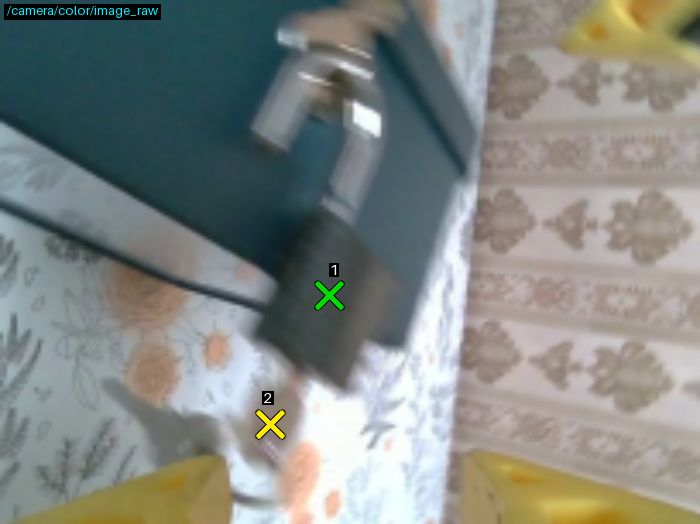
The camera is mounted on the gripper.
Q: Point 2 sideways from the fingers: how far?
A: left 40 mm
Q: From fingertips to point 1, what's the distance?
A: 34 mm
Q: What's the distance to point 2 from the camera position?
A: 303 mm
